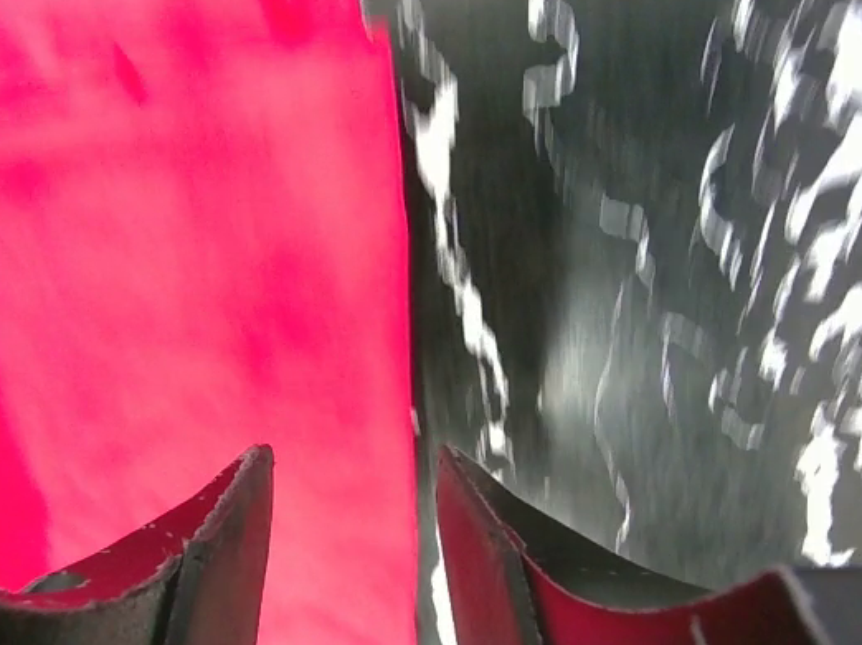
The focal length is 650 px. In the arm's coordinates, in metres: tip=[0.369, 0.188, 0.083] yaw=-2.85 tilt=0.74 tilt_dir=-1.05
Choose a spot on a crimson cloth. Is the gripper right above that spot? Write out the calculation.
Crimson cloth: at (114, 193)
Where the gripper would land: (393, 407)
Error right in the image ≈ -0.092 m
Error up in the image ≈ 0.070 m
Image right, in the arm's axes = (cos(yaw), sin(yaw)) = (cos(-2.85), sin(-2.85)) = (-0.958, -0.287)
Image up, in the arm's axes = (-sin(yaw), cos(yaw)) = (0.287, -0.958)
Move = error right × image right + error up × image up = -0.092 × (-0.958, -0.287) + 0.070 × (0.287, -0.958) = (0.108, -0.041) m
Goal = tip + move = (0.369, 0.188) + (0.108, -0.041) = (0.477, 0.147) m
Length of the move = √(0.108² + (-0.041)²) = 0.116 m
Lined up (within 0.02 m)? 0.116 ≥ 0.02, so no
